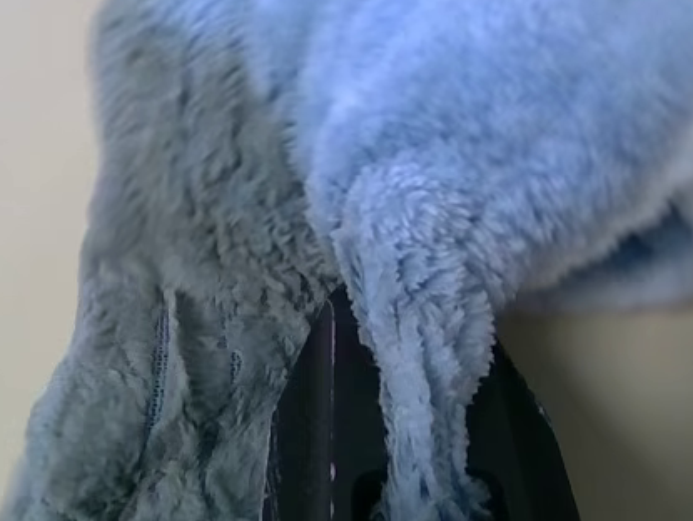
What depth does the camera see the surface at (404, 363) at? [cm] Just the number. 8
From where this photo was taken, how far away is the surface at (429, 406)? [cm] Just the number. 8
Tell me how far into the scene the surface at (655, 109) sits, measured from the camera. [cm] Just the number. 9
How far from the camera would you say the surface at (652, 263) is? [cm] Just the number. 11
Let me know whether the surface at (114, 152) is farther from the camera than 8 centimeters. Yes
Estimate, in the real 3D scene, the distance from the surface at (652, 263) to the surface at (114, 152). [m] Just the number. 0.10
